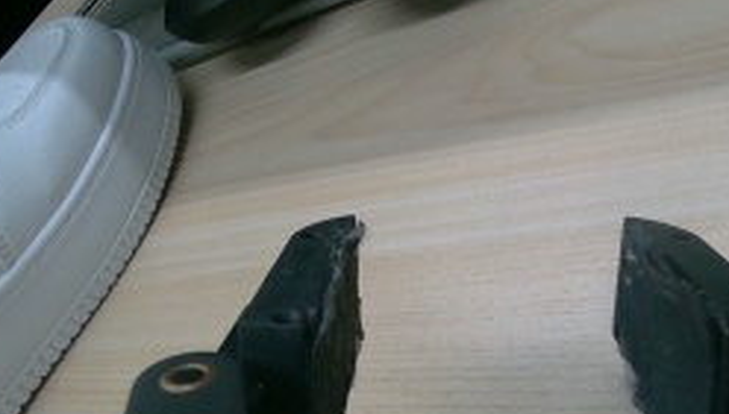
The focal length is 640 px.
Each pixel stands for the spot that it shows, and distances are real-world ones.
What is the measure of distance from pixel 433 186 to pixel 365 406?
0.062 meters

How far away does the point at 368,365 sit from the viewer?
0.148 metres

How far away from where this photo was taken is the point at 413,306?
0.151 meters

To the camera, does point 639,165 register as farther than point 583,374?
Yes

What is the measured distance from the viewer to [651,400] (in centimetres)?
8.5

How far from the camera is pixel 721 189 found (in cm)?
12.2

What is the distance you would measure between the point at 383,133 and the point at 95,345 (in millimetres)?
121

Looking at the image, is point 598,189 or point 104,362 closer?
point 598,189

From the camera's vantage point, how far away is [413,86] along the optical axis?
0.685 feet

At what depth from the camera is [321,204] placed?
0.199m

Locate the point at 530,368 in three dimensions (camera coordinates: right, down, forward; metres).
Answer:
(0.033, 0.032, 0.124)

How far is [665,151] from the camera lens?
0.136 meters

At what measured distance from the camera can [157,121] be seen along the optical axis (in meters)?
0.270

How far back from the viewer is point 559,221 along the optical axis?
0.141 metres

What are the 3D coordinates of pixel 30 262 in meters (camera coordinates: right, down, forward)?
(-0.109, 0.019, 0.222)

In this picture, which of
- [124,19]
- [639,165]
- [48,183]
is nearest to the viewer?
[639,165]

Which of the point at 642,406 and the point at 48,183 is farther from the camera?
the point at 48,183

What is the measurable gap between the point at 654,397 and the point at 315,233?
0.176ft

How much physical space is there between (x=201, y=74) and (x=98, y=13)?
232 mm

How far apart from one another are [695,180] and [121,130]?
207 mm

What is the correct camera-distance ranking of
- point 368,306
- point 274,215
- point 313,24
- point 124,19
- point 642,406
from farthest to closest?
1. point 124,19
2. point 313,24
3. point 274,215
4. point 368,306
5. point 642,406

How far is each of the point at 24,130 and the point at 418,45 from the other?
0.462 ft

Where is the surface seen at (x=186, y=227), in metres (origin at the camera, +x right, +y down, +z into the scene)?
(-0.063, 0.008, 0.237)
